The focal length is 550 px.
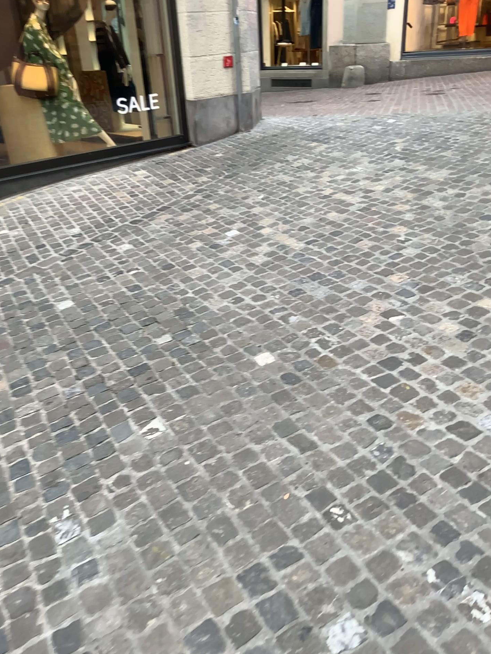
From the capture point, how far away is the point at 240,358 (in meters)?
2.64

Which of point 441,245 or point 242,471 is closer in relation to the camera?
point 242,471

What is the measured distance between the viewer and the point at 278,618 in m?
1.48

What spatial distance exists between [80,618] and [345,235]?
2919 millimetres

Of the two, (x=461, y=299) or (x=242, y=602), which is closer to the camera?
(x=242, y=602)

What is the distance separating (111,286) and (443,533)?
266cm

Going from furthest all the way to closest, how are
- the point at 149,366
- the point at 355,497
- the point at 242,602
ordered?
the point at 149,366, the point at 355,497, the point at 242,602

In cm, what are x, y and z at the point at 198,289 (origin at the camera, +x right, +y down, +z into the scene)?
(-29, -24, 342)

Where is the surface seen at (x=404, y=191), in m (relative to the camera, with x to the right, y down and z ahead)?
(1.28, -1.09, 4.41)

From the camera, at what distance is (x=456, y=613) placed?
4.69 ft

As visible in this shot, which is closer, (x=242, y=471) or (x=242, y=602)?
(x=242, y=602)

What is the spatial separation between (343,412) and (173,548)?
2.78 ft

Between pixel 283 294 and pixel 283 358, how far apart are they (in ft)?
2.24

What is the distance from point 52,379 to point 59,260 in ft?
5.66

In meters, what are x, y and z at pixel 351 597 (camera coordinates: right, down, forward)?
(0.29, 0.74, 1.50)

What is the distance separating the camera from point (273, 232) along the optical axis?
13.3ft

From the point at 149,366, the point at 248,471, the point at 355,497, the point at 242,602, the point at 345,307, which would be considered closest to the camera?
the point at 242,602

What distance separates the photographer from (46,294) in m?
3.72

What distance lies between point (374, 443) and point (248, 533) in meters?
0.58

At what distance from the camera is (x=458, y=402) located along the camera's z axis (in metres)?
2.14

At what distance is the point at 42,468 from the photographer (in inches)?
85.1

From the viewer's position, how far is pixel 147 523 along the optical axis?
1.84 metres

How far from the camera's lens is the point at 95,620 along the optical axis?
5.11 feet
